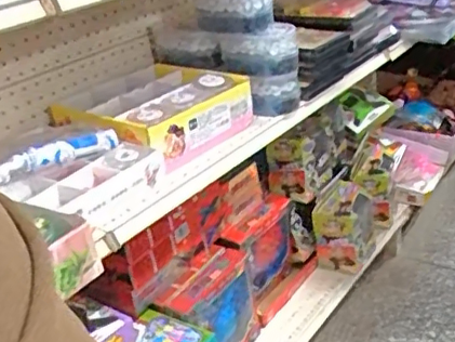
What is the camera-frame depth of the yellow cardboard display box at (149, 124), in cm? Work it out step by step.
Opposite edges: (47, 110), (253, 115)
Actual size parallel to the image plane ~ 35.6 cm
Size in pixels = sqrt((253 - 47)**2 + (115 - 110)**2) = 206 px
Focal length ~ 620 px
Distance = focal length * actual size / size in pixels = 620 * 35.6 / 206 = 107.1 cm
